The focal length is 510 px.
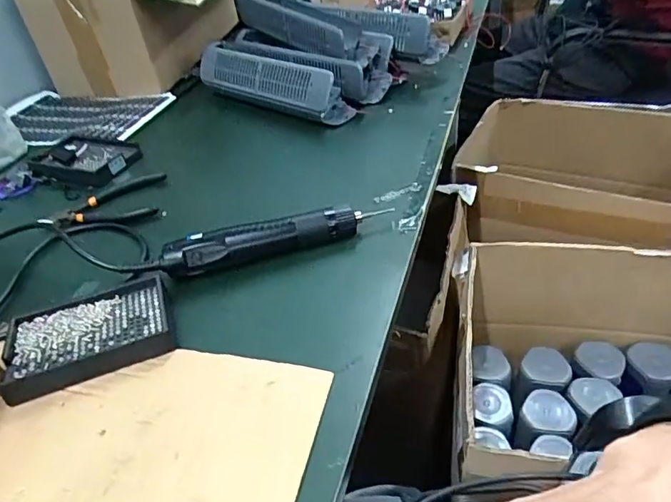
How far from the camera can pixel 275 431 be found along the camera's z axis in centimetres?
36.1

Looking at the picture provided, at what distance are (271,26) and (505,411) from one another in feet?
2.417

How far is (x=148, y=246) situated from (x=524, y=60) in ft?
3.857

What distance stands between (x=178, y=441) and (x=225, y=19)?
101.4 cm

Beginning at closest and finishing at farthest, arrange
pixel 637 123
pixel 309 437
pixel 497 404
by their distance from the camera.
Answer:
1. pixel 309 437
2. pixel 497 404
3. pixel 637 123

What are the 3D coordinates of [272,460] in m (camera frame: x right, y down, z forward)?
(-0.043, 0.143, 0.347)

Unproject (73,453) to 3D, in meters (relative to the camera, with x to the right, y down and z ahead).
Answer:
(-0.190, 0.148, 0.369)

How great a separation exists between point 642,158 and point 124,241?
1160mm

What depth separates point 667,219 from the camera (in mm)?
813

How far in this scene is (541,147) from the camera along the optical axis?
4.048 ft

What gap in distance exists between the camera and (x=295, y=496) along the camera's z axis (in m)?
0.328

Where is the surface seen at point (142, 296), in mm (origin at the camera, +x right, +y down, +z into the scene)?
(-182, 43, 479)

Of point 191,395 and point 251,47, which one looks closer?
point 191,395

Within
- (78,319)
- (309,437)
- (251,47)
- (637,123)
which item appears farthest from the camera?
(637,123)

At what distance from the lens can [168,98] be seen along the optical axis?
885 mm

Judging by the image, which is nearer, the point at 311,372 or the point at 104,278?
the point at 311,372

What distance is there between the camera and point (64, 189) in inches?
26.56

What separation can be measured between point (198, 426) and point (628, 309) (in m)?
0.718

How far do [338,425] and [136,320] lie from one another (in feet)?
0.687

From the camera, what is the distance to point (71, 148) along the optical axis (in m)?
0.734

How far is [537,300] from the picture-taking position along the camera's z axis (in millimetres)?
829

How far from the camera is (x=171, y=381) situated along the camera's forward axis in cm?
40.7
